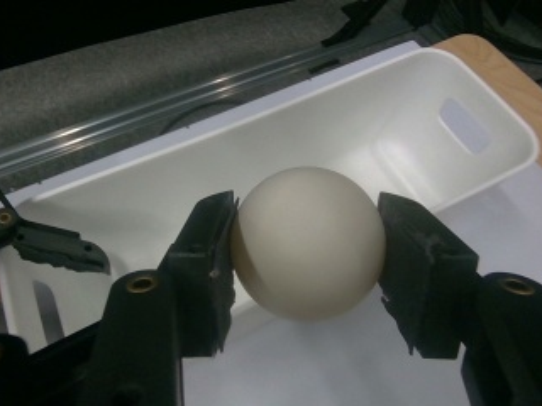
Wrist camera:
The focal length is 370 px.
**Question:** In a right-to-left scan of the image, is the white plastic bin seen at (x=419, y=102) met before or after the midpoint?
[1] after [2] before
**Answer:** 2

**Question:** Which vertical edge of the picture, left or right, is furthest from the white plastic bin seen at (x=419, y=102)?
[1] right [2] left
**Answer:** 2

